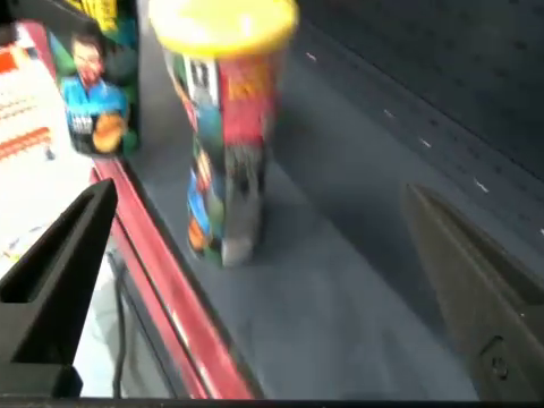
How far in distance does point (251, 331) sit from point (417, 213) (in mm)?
215

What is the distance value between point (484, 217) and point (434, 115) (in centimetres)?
12.1

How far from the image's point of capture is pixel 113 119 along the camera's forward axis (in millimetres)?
314

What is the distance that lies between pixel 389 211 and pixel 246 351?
0.691 ft

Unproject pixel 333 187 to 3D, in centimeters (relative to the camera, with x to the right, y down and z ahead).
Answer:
(6.5, -1.8, 41.0)

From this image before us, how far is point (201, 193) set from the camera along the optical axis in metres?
0.264

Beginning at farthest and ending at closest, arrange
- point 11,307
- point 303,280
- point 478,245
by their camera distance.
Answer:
1. point 303,280
2. point 478,245
3. point 11,307

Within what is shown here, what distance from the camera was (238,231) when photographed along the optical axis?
0.948ft

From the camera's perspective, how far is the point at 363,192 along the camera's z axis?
412 mm

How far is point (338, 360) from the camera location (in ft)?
0.965

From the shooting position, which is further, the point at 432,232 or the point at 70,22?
the point at 70,22

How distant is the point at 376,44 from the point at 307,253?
0.271 meters

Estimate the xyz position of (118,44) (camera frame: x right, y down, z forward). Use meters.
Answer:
(-0.121, -0.125, 0.279)

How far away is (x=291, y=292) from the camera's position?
0.325m

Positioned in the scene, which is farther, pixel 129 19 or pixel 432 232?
pixel 129 19

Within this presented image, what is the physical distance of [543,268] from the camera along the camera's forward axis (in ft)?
1.264

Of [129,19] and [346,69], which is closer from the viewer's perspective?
[129,19]

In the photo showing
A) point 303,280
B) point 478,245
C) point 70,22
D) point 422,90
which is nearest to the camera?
point 478,245

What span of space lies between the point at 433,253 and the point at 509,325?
1.23 inches

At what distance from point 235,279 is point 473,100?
29.7 cm

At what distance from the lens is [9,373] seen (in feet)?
0.189

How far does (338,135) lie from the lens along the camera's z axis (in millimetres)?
461

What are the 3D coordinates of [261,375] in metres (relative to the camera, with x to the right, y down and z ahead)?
(-0.009, 0.129, 0.277)
